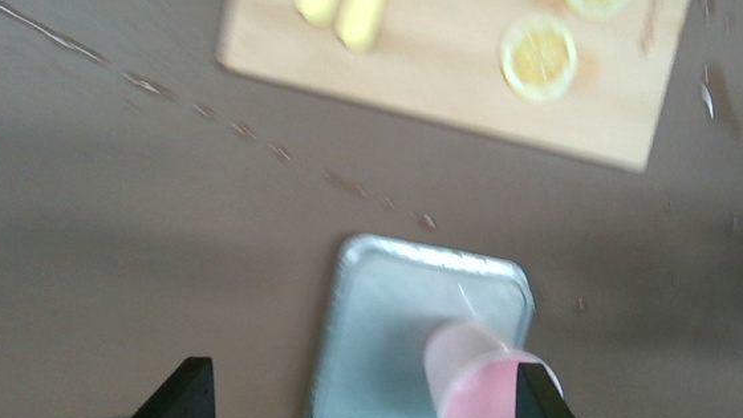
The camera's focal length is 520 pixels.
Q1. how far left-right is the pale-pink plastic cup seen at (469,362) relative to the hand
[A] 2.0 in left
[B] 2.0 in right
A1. [B] 2.0 in right

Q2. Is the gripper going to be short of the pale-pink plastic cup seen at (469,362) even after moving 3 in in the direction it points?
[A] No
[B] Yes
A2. [B] Yes

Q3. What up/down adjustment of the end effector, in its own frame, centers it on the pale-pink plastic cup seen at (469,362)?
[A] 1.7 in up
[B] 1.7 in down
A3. [B] 1.7 in down

